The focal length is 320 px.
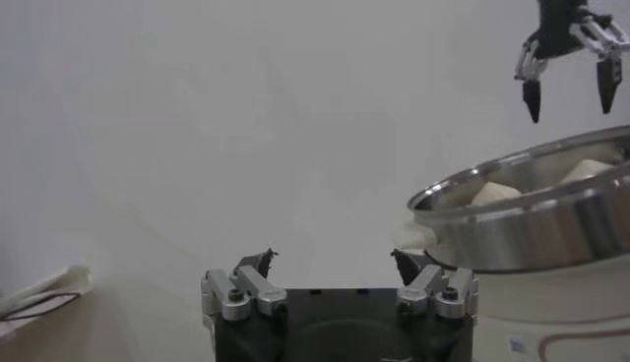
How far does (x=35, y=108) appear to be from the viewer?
0.617m

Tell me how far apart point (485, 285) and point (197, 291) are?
54.7 cm

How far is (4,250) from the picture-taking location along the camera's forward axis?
0.614 m

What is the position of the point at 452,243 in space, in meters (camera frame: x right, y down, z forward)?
(0.154, 0.069, 0.367)

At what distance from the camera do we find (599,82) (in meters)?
0.372

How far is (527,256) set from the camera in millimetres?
313

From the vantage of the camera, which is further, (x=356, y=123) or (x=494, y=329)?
(x=356, y=123)

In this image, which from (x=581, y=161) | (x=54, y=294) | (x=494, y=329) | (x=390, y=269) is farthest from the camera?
(x=390, y=269)

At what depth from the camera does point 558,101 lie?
75.2 centimetres

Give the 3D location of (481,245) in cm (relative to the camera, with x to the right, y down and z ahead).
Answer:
(17.3, 6.6, 33.9)

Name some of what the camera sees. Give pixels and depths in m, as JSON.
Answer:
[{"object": "steamer", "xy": [532, 231], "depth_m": 0.307}]

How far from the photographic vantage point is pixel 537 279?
310 millimetres

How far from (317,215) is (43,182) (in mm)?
542

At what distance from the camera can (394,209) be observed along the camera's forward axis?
28.54 inches

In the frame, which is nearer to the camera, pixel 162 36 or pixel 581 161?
pixel 581 161

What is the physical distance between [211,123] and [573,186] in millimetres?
599

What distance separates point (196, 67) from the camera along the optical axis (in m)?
0.658

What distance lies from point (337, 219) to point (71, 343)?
58.7 cm
